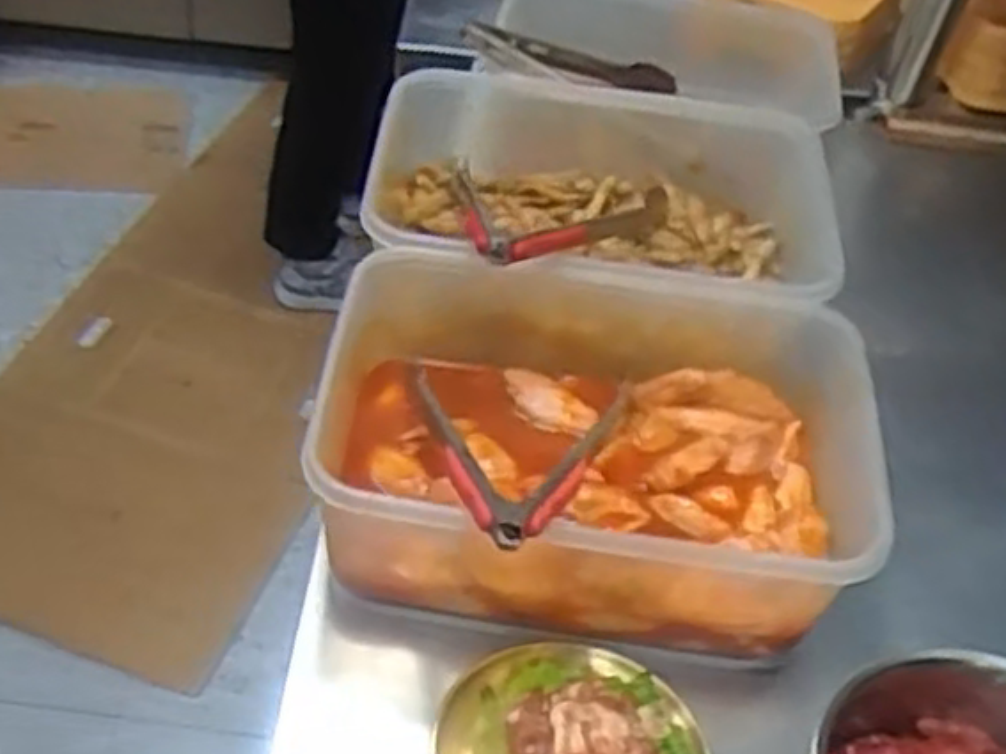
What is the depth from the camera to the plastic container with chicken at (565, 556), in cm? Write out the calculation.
Opposite edges: (306, 427), (895, 520)
Physical span parallel to the image plane ≈ 39.8 cm
Span in pixels = √((895 - 306)² + (520 - 427)²) = 596 px
Focal length ≈ 1190 px
Depth = focal length × physical span / span in pixels = 1190 × 39.8 / 596 = 79.5 cm
